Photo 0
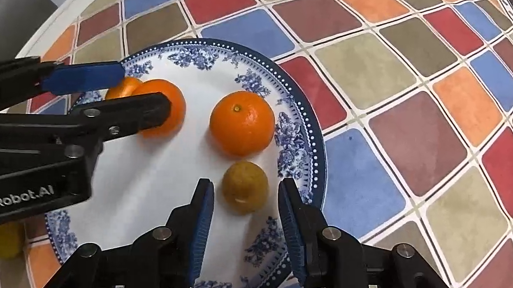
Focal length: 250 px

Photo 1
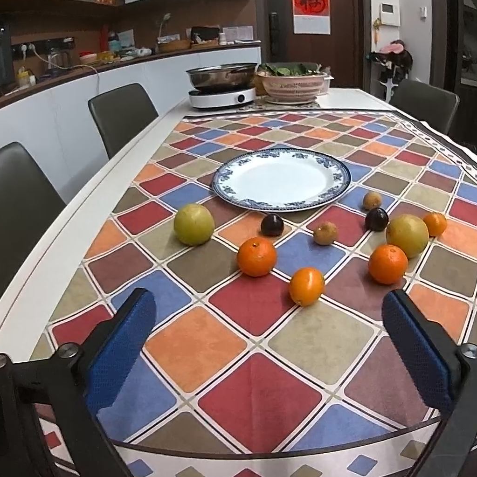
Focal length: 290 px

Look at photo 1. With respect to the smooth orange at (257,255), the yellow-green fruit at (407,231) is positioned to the right in the frame.
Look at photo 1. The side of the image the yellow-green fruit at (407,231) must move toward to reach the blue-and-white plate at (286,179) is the left.
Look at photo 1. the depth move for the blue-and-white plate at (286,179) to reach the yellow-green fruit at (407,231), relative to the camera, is closer
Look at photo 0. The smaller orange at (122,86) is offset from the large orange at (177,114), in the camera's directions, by 1.8 inches left, 0.8 inches up and 0.4 inches forward.
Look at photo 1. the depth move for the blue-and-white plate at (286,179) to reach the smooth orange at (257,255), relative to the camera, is closer
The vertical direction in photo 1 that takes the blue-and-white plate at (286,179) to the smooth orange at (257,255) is down.
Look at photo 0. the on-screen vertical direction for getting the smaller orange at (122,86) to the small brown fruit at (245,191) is down
